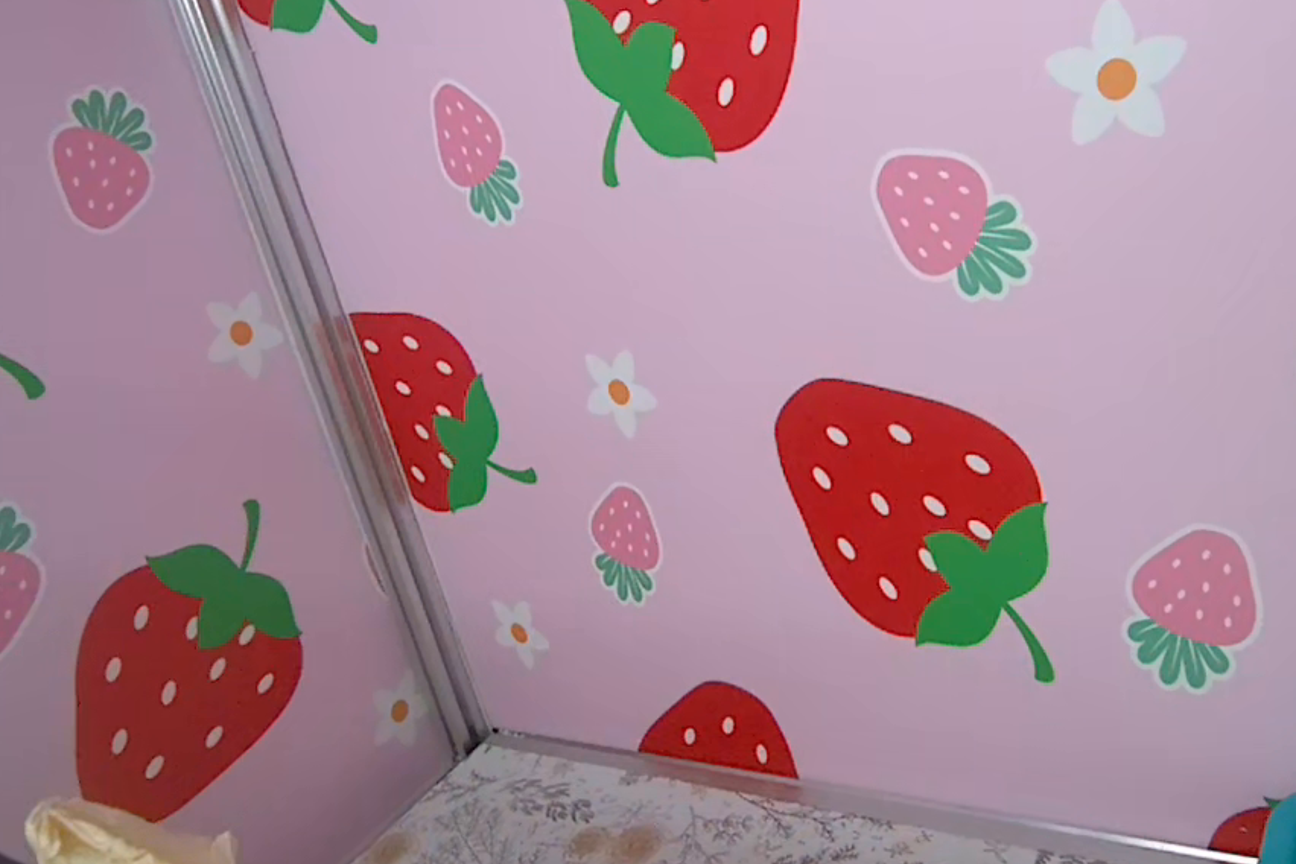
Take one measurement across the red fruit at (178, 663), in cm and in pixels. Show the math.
True span ≈ 15.9 cm
Edge pixels: (126, 575), (235, 760)
Span in the image = √((235 - 126)² + (760 - 575)²) = 215 px
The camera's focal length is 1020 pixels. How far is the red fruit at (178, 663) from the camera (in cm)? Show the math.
Depth = focal length · true span / span in the image = 1020 · 15.9 / 215 = 75.4 cm
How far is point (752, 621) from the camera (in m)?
0.75
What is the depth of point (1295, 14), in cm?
45.3
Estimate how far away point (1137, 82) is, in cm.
49.6
